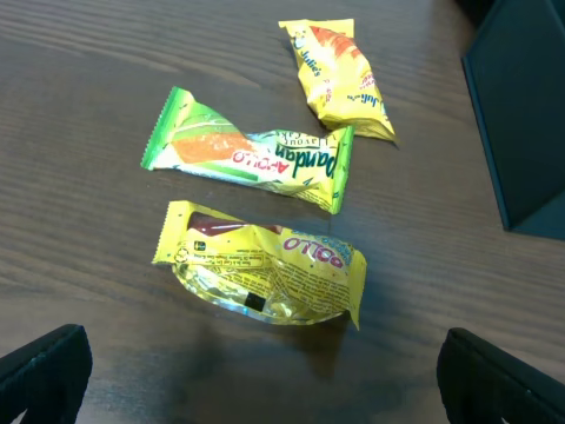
<question>How far is the spot at (447, 68) from the spot at (50, 223)? (Unit: millimetres) Answer in JSON.</question>
<answer>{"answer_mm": 326}</answer>
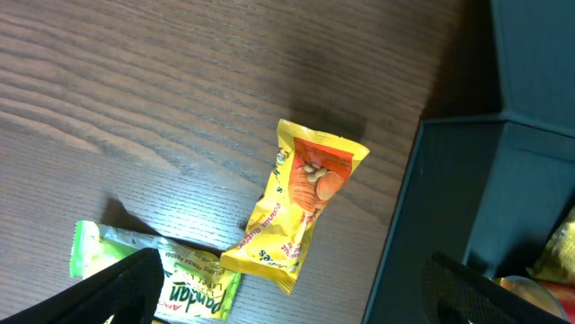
<question>How far is the spot at (173, 128) from the spot at (40, 182)? (Unit: millimetres) Answer in JSON.</question>
<answer>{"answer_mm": 110}</answer>
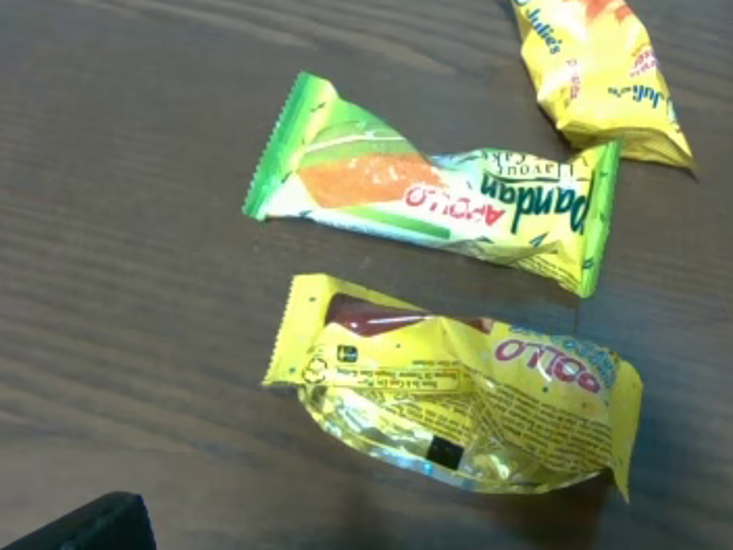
<question>How far is the spot at (719, 53) from the spot at (267, 153)? (Unit: millimetres) Answer in JSON.</question>
<answer>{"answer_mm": 215}</answer>
